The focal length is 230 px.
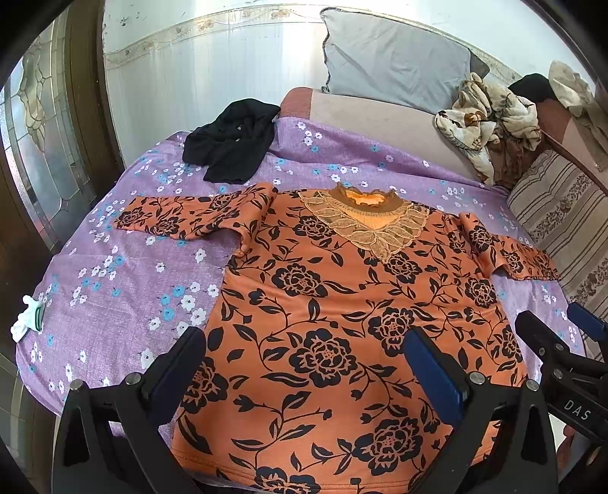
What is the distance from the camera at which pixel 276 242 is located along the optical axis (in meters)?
0.374

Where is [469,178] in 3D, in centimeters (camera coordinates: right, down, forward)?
(53.0, -26.2, 58.1)

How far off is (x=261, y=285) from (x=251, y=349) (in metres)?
0.092

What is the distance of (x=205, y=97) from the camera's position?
26.54 inches

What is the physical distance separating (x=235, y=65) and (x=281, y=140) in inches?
15.22

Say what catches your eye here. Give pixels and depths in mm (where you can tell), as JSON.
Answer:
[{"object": "gold lace collar", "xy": [385, 242]}, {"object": "crumpled black cloth", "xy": [232, 141], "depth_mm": 540}]

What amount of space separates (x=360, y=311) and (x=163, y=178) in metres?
0.583

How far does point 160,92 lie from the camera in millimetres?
630

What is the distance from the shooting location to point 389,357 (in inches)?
9.63

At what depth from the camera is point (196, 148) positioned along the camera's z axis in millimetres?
523

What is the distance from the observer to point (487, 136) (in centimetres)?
47.4

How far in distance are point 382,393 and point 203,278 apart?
10.77 inches

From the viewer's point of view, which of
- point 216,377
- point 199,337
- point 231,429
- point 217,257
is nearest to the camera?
point 199,337

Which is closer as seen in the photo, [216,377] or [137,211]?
[216,377]

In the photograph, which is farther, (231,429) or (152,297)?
(152,297)

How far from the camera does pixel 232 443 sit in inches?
6.64

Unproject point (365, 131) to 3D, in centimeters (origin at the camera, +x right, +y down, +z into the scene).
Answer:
(17.2, -36.2, 57.1)

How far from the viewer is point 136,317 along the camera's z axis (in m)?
0.248
